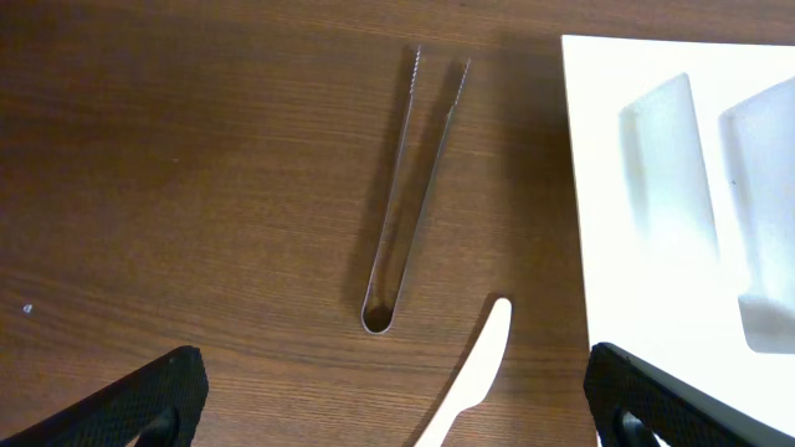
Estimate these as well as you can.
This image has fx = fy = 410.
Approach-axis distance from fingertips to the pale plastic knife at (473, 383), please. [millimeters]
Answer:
Approx. 127 millimeters.
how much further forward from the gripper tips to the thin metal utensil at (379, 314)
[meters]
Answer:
Approx. 0.156 meters.
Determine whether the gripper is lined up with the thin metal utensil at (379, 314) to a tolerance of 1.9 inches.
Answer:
No.
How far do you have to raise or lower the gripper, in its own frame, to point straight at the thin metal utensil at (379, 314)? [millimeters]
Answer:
Down by 110 millimeters.
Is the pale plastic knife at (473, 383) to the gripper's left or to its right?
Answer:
Right.
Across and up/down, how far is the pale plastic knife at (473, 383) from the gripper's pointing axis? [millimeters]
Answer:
Right by 51 millimeters / down by 144 millimeters.
